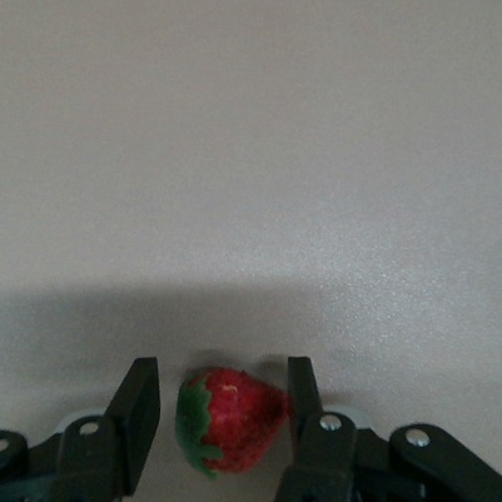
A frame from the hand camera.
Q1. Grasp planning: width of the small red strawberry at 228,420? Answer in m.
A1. Approx. 0.031 m

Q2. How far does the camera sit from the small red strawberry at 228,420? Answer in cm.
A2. Approx. 13.9 cm

